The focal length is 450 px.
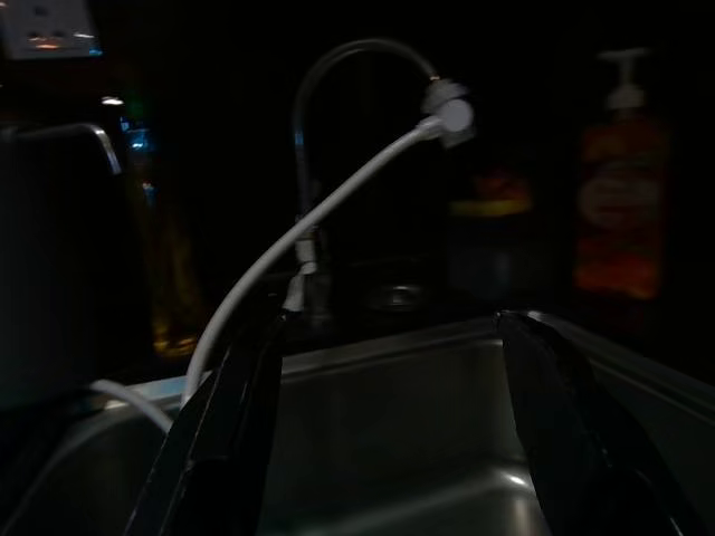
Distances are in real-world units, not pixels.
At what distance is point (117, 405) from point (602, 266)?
521 millimetres

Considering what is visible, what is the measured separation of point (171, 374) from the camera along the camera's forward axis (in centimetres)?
44.8

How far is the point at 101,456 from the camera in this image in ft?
1.285

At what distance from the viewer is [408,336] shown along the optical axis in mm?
503

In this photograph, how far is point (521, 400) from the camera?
94mm

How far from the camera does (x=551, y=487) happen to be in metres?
0.079

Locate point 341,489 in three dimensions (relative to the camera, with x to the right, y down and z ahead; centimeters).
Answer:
(-2.0, 25.0, 48.7)

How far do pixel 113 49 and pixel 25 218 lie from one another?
0.207m

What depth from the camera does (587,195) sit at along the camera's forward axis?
1.668 feet

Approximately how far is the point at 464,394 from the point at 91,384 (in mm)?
375

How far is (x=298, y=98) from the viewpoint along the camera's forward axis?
45.7 cm

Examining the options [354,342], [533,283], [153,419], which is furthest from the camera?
[533,283]

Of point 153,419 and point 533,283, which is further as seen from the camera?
point 533,283

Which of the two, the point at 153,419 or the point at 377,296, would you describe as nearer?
the point at 153,419

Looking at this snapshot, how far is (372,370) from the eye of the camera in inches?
18.73

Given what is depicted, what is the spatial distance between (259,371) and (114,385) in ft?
1.377

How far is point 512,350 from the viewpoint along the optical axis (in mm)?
99

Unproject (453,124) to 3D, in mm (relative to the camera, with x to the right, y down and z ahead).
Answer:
(82, -116, 398)

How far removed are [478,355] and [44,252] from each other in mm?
424

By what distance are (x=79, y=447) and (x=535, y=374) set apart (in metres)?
0.424

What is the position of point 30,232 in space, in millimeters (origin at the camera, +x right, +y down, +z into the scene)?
(-263, -19, 363)

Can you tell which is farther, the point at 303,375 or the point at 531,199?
the point at 531,199

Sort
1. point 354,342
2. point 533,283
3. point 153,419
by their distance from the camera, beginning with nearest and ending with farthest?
1. point 153,419
2. point 354,342
3. point 533,283
